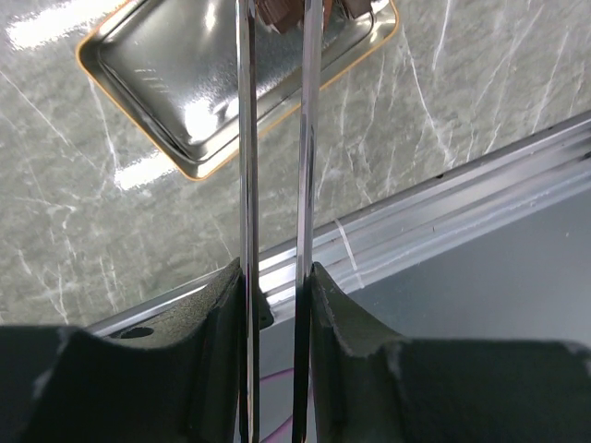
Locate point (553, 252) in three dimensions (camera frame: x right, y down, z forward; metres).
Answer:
(0.335, 0.037, 0.462)

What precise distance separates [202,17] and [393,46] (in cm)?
15.7

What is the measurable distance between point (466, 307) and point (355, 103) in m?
0.322

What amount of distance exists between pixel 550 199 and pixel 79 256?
51.1 cm

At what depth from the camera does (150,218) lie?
0.332m

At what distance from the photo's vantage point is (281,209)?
356 millimetres

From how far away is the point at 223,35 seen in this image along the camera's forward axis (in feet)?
0.894

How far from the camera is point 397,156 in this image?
35.4 centimetres

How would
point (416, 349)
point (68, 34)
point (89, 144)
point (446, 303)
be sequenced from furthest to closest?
1. point (446, 303)
2. point (89, 144)
3. point (68, 34)
4. point (416, 349)

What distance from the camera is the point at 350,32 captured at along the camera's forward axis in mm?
287

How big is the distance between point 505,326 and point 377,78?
1.344 feet

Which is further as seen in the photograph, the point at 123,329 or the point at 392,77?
the point at 123,329

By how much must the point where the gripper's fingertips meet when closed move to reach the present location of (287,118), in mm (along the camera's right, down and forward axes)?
(0, -109, 165)

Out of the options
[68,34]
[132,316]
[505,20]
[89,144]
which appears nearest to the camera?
[68,34]

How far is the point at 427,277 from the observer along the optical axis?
43.7 centimetres

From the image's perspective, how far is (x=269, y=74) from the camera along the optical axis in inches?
11.48

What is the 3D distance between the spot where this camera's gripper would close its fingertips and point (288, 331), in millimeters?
304

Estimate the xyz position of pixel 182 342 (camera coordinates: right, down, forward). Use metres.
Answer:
(-0.020, 0.021, 0.064)

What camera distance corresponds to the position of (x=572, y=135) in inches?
15.14

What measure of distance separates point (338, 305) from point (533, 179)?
0.404 metres

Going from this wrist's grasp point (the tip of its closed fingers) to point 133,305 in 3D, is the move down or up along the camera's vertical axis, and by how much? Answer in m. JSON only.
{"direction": "down", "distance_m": 0.068}

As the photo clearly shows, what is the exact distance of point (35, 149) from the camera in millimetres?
285

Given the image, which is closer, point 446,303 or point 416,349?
point 416,349

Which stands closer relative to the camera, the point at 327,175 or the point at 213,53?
the point at 213,53

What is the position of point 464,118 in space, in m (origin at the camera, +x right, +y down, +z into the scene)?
(0.166, -0.102, 0.349)

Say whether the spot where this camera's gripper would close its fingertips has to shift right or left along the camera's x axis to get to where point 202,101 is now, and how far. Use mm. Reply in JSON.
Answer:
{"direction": "left", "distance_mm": 68}

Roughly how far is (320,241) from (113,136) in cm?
21.6
